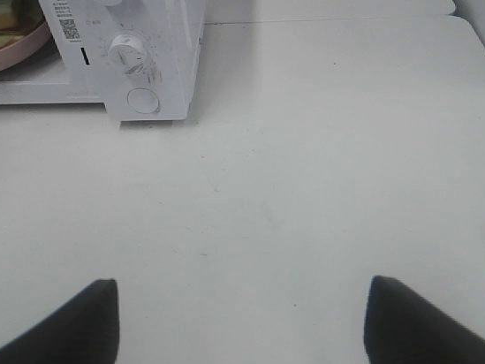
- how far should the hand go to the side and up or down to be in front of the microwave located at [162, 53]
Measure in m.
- left: 0.073 m; up: 0.046 m
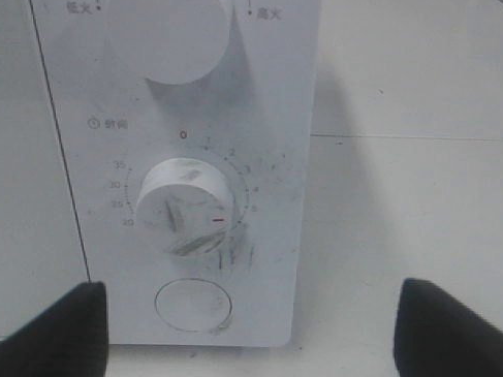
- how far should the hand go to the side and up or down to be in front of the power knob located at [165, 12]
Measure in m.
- left: 0.024 m; up: 0.065 m
